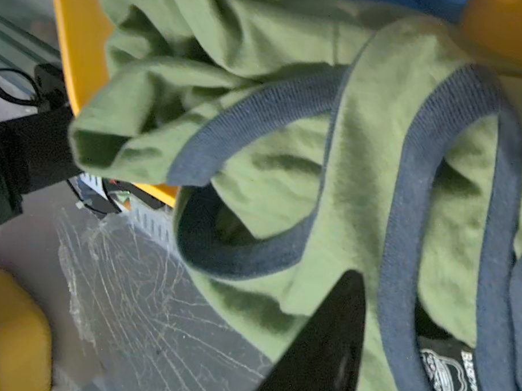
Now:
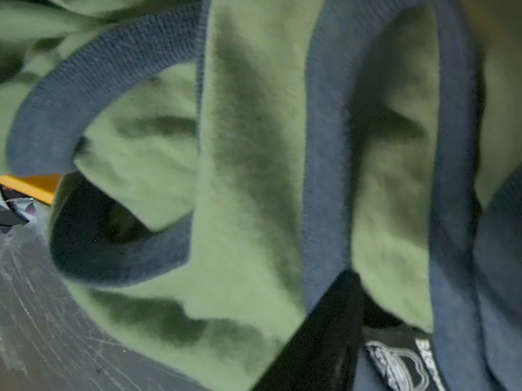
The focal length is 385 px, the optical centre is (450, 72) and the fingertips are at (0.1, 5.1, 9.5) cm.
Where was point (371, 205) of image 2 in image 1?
[437, 242]
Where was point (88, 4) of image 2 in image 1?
[243, 69]
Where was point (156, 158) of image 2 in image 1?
[276, 186]
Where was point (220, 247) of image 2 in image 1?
[326, 261]
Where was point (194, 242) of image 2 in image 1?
[305, 255]
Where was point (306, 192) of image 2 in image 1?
[390, 226]
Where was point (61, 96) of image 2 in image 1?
[220, 135]
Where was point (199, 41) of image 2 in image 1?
[329, 111]
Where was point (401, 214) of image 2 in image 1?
[459, 252]
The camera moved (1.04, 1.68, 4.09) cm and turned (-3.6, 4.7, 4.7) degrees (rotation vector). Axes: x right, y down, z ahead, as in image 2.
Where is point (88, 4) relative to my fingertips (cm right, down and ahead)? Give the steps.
In image 1: (243, 69)
Lens distortion: small
Corrected for the turn = (243, 69) rotated by (3.6, -4.7, -4.7) degrees = (200, 63)
Disparity in x = 200 − 88 = 112 px
Pixels from centre = 200 − 450 = -250 px
Depth = (focal length × move right − pixels from centre × move ahead) ÷ disparity = (385 × 1.04 − (-250) × 4.09) ÷ 112 = (400.4 − (-1022.5)) ÷ 112 = 1422.9 ÷ 112 = 12.7 cm
Right of the camera ≈ -12.0 cm
Down from the camera ≈ -2.1 cm
From the fingertips = (right, down, depth) − fingertips = (-12.0, -2.1, 12.7) − (0.1, 5.1, 9.5) = (-12.1, -7.2, 3.2) cm
Would closing now pinch that exact spot? no
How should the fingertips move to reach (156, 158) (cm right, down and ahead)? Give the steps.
In image 1: (276, 186)
Lens distortion: small
Corrected for the turn = (276, 186) rotated by (3.6, -4.7, -4.7) degrees = (249, 180)
Disparity in x = 249 − 156 = 93 px
Pixels from centre = 249 − 450 = -201 px
Depth = (focal length × move right − pixels from centre × move ahead) ÷ disparity = (385 × 1.04 − (-201) × 4.09) ÷ 93 = (400.4 − (-822.09)) ÷ 93 = 1222.49 ÷ 93 = 13.1 cm
Right of the camera ≈ -10.1 cm
Down from the camera ≈ 2.8 cm
From the fingertips = (right, down, depth) − fingertips = (-10.1, 2.8, 13.1) − (0.1, 5.1, 9.5) = (-10.2, -2.3, 3.6) cm
Would closing now pinch that exact spot? no
